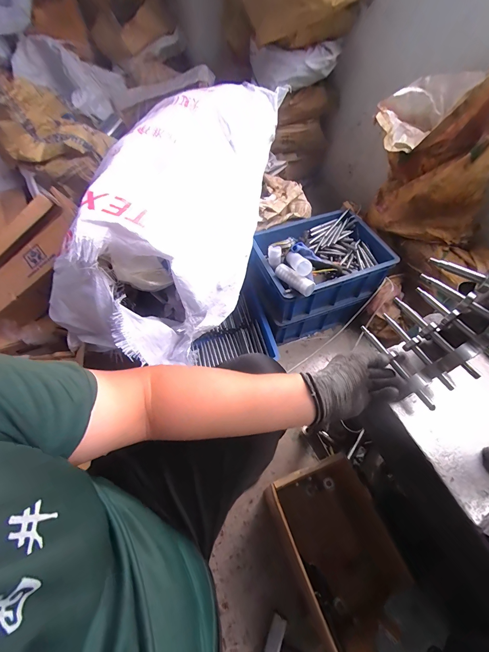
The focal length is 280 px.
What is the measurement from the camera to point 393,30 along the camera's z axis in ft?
3.385

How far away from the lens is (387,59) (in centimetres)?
109.6

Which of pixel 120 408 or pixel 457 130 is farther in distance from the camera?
pixel 457 130

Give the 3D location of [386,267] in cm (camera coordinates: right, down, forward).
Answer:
(44.7, -18.4, 88.7)

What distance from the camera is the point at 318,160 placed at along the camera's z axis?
1549 millimetres

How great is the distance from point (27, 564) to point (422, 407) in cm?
52.3

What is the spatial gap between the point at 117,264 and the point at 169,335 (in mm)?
208

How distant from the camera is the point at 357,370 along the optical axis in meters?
0.386

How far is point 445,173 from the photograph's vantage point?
2.696 feet

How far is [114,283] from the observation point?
0.653m

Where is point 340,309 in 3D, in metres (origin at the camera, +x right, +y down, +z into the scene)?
(0.342, -0.057, 1.006)

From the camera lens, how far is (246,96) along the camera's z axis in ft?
2.745

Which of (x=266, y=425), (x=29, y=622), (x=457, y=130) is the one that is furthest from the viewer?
(x=457, y=130)

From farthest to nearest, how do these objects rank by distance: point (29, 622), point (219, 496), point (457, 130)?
point (457, 130) > point (219, 496) > point (29, 622)

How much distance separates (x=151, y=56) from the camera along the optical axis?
1406 millimetres

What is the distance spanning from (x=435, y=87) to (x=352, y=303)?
0.675 meters

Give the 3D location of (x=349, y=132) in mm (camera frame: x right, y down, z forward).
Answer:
(507, -930, 1355)

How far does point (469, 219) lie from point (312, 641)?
1207 millimetres

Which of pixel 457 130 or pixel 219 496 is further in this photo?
pixel 457 130

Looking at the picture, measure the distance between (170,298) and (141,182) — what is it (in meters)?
0.296

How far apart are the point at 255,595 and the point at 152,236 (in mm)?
852

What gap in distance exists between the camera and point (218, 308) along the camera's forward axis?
0.739 metres

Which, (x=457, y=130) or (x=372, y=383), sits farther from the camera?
(x=457, y=130)
